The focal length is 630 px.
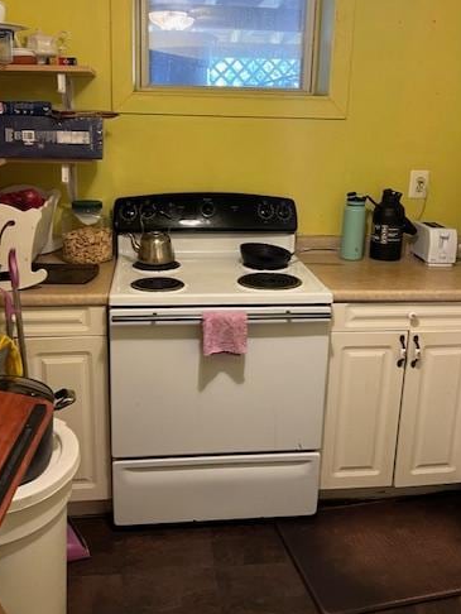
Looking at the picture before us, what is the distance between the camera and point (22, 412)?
1.31m

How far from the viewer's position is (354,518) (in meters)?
2.39

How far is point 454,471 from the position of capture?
244 cm

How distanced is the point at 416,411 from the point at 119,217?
4.35 ft

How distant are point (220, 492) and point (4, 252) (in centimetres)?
110

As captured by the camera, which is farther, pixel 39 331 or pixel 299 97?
pixel 299 97

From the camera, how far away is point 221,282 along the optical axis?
2.19 m

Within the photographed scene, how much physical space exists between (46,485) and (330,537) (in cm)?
114

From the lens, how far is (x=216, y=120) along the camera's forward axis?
2523mm

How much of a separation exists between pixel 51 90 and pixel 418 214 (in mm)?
1607

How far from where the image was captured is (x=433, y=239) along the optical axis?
246 cm

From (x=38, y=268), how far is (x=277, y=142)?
1083 mm

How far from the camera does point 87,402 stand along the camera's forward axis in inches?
85.3

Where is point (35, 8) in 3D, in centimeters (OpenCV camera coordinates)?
(-73, -112, 232)

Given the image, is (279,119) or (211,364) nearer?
(211,364)

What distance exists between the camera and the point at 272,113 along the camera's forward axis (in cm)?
253

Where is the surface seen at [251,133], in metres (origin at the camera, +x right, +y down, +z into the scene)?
(0.09, -0.71, 2.55)

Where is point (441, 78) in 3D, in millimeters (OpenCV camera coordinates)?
(872, -943, 2586)

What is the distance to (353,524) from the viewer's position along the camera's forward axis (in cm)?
236

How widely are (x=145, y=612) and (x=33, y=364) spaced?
2.76 ft
